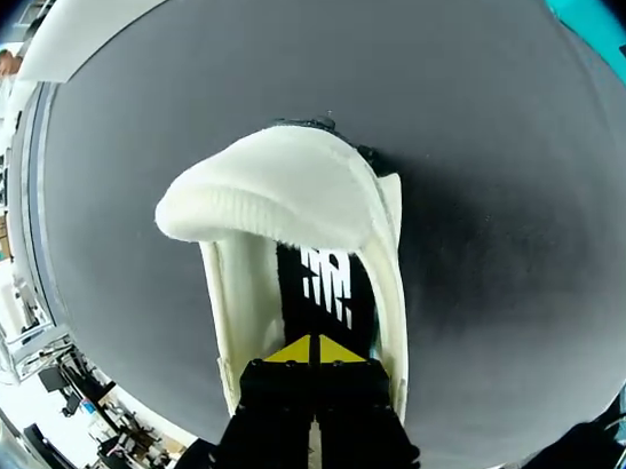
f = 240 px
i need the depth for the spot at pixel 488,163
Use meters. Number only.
0.124
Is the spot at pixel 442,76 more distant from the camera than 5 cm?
Yes.
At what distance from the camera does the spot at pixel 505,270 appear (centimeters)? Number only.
13.5
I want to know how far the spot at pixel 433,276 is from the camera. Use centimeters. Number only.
14.9
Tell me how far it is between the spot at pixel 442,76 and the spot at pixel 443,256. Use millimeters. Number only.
125
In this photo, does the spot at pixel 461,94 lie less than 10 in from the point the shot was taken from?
Yes.
